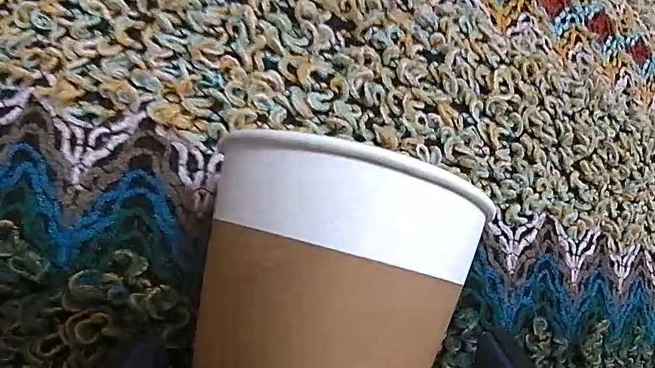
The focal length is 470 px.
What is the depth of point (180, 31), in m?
0.144
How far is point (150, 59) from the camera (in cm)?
13.7
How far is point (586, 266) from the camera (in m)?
0.187
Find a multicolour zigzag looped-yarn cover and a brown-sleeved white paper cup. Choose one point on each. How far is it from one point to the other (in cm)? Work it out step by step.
Multicolour zigzag looped-yarn cover: at (23, 24), depth ≈ 12.5 cm
Brown-sleeved white paper cup: at (322, 332), depth ≈ 8.5 cm
Difference across the image ≈ 13.1 cm
Depth difference = 12.5 - 8.5 = 4.0 cm
Distance = √(difference across the image² + depth difference²) = √(13.1² + 4.0²) = 13.7 cm
